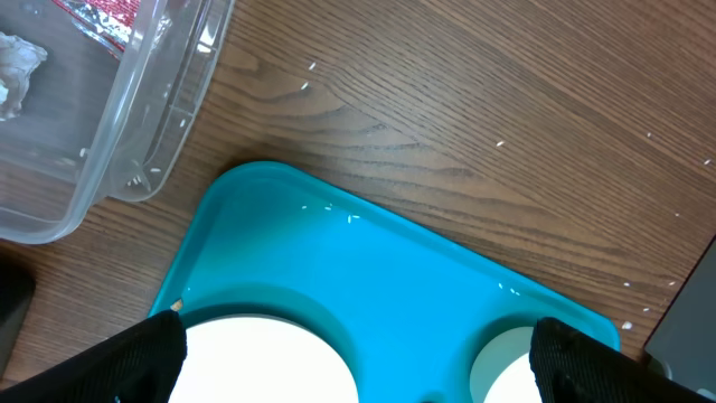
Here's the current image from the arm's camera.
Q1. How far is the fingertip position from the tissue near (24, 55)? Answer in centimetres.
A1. 26.7 cm.

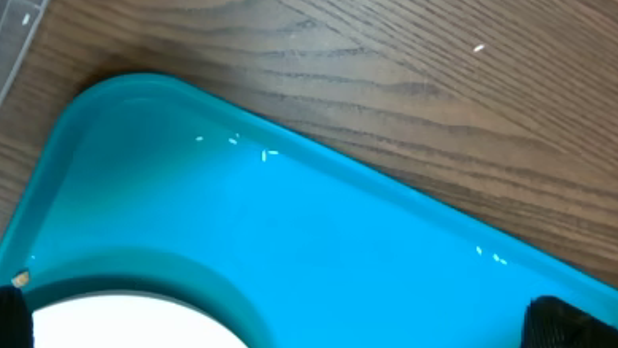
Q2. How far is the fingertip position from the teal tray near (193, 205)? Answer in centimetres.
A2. 19.8 cm.

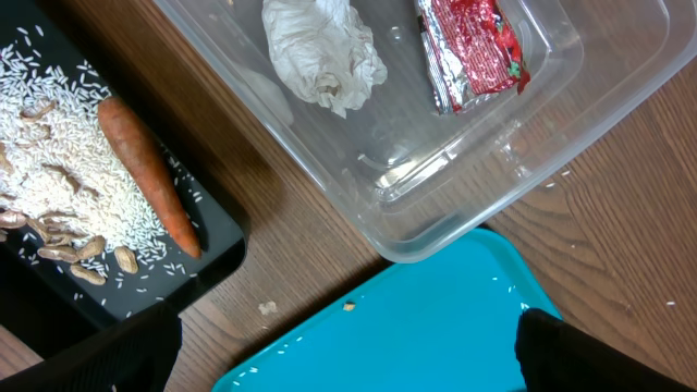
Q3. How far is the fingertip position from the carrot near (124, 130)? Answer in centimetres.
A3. 21.5 cm.

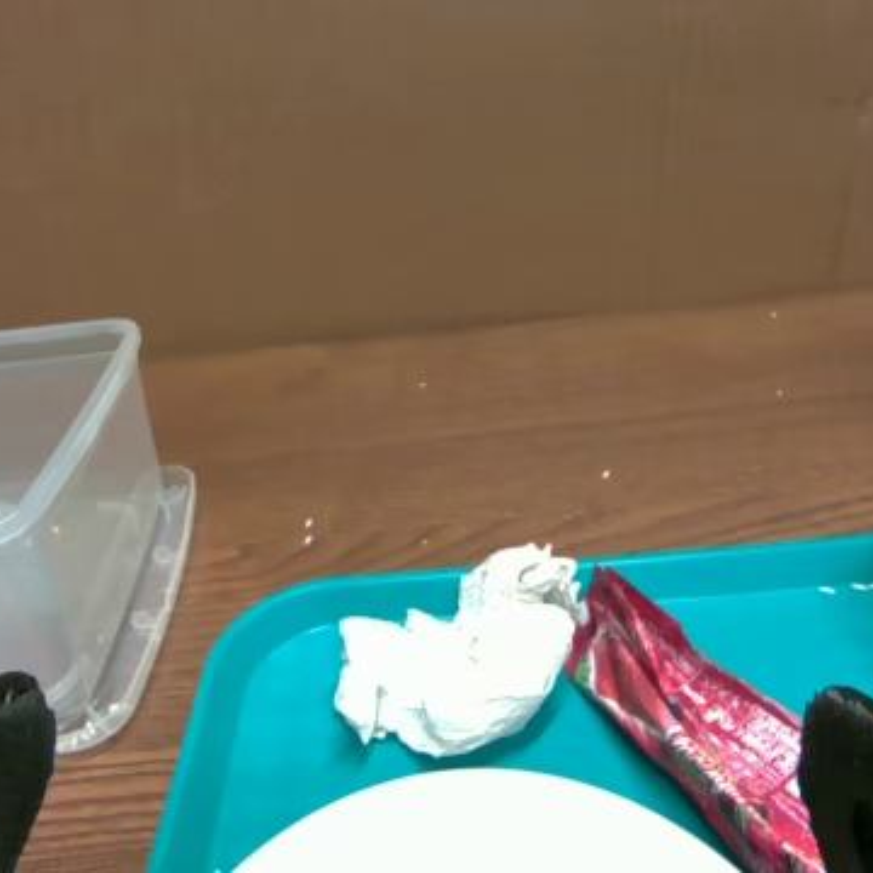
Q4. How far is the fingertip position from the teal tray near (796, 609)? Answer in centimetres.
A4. 28.0 cm.

